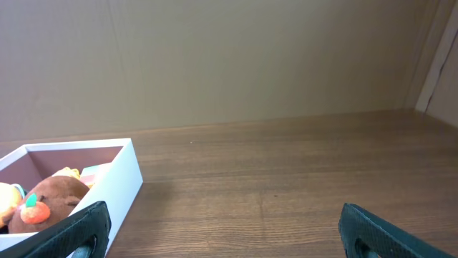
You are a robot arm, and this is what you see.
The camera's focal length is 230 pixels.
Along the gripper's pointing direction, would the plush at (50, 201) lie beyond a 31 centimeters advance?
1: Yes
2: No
2
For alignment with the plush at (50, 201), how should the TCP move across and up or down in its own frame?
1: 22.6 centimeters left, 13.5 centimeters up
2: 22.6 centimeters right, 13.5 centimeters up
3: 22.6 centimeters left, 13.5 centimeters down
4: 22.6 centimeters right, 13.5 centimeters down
3
